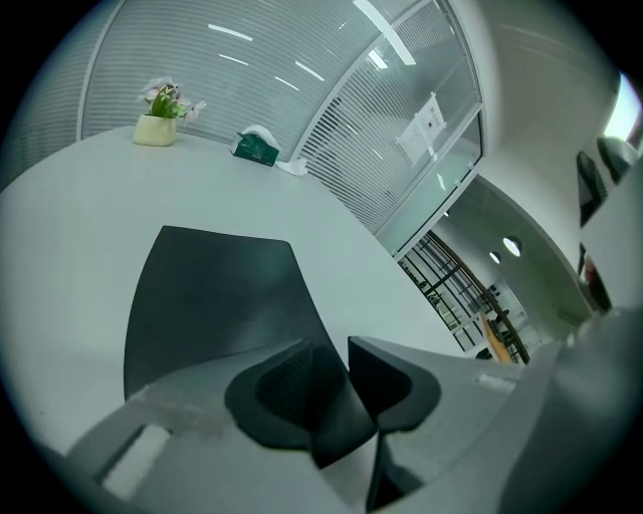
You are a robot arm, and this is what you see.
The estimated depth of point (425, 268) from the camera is 7.0 ft.
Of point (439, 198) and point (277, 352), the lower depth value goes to point (277, 352).
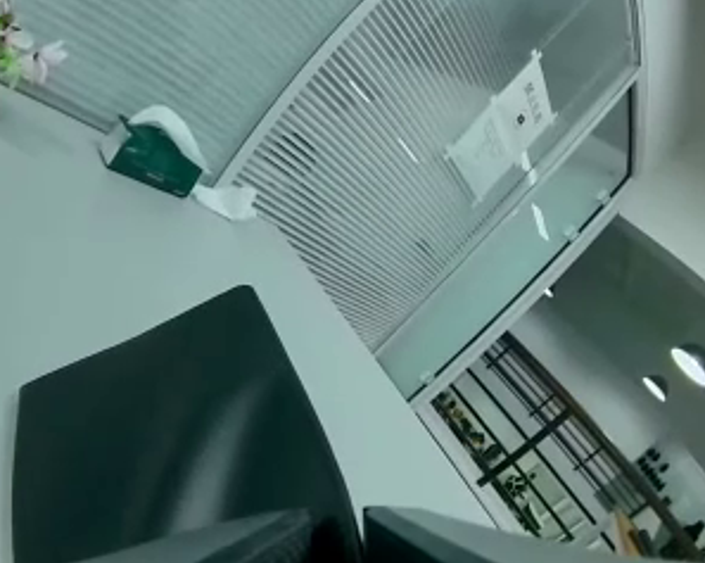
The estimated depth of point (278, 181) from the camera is 2.9 ft.
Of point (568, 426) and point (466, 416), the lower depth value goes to point (568, 426).
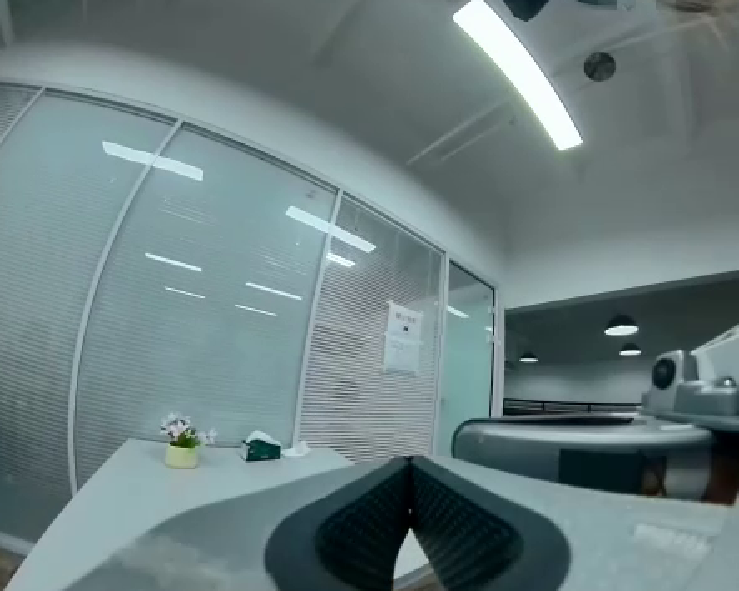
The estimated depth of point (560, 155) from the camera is 6.4 ft.
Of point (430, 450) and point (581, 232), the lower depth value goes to point (430, 450).
